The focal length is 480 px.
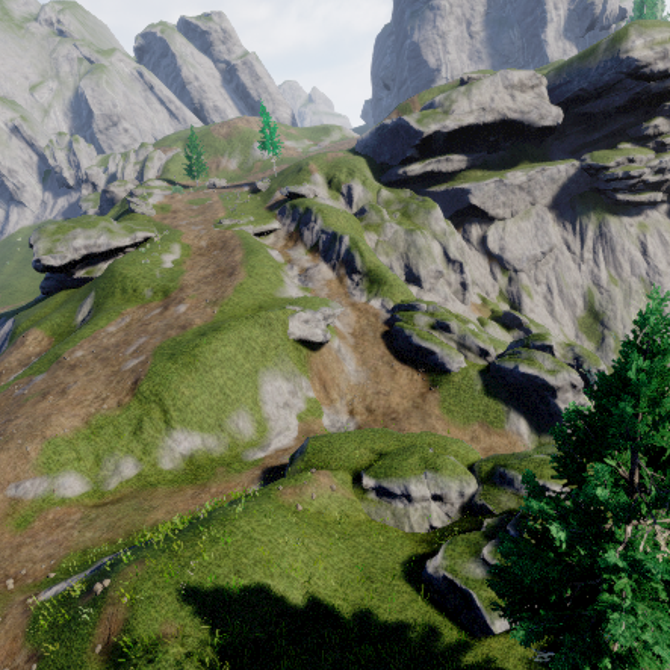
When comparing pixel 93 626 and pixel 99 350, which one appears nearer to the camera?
pixel 93 626

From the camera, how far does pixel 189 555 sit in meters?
18.1

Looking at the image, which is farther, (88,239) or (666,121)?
(666,121)

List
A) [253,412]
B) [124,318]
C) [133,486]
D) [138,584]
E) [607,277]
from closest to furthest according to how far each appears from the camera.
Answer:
[138,584] → [133,486] → [253,412] → [124,318] → [607,277]

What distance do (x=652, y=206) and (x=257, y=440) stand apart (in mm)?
67417

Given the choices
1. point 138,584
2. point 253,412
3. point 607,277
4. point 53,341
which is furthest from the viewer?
point 607,277

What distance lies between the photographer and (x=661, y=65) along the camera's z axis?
6058cm

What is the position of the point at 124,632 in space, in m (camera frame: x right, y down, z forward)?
(-6.93, 9.72, 15.99)

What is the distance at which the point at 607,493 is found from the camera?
30.8ft

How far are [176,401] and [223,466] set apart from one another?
17.1ft

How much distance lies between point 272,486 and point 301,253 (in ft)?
113

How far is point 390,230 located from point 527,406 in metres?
30.4

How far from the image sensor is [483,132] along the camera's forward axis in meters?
65.7

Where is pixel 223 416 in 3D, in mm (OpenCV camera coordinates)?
(-7385, 5257, 31473)

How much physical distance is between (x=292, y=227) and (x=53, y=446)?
37498mm

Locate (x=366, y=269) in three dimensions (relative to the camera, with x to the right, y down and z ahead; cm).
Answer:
(297, -646, 4736)

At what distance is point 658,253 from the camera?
67.0 m

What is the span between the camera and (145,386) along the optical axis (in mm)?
31163

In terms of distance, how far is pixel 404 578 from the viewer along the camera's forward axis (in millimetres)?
19613

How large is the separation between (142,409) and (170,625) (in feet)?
55.0

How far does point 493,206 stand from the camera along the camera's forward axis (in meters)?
65.6

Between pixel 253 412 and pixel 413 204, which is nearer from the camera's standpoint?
pixel 253 412

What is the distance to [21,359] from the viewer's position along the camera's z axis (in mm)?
42106
